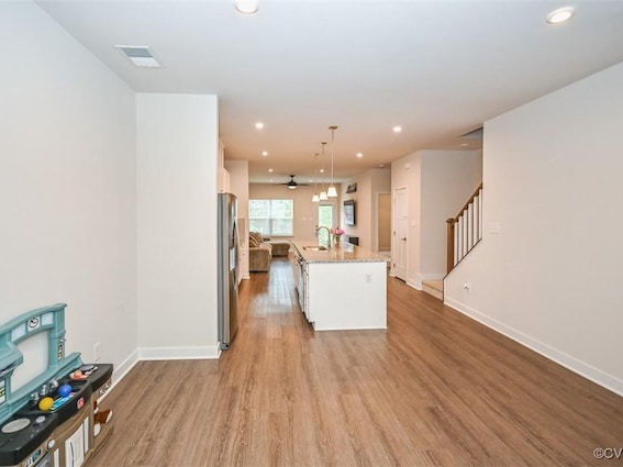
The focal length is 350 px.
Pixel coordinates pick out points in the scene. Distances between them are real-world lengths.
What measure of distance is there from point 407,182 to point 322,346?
180 inches

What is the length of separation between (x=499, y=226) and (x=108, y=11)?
4.43 m

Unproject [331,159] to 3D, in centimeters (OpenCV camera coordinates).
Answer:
(44, -165, 793)

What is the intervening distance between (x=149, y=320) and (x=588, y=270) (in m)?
4.20

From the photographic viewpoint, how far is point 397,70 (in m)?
3.02

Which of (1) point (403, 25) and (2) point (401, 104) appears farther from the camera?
(2) point (401, 104)

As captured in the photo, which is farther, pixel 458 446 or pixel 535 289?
pixel 535 289

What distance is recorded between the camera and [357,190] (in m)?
11.2

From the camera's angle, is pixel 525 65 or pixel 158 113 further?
pixel 158 113

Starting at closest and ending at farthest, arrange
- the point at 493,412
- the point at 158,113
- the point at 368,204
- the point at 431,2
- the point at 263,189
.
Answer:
1. the point at 431,2
2. the point at 493,412
3. the point at 158,113
4. the point at 368,204
5. the point at 263,189

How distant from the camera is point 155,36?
244 centimetres

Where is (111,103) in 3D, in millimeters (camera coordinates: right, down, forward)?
(-1712, -1110, 3028)

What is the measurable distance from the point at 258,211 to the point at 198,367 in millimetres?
10767

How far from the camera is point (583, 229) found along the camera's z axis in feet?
10.6

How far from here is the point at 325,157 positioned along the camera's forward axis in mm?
7696

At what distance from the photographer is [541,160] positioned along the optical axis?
3768mm

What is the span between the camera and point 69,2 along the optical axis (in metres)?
2.04

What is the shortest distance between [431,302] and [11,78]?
18.8 feet

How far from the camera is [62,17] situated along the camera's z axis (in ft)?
7.18

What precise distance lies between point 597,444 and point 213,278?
3276mm

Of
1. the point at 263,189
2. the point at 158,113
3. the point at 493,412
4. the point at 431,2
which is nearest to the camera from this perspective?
the point at 431,2

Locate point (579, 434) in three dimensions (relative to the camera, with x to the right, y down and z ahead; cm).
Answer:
(178, 133, 235)

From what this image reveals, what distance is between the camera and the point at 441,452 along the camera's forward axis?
85.4 inches
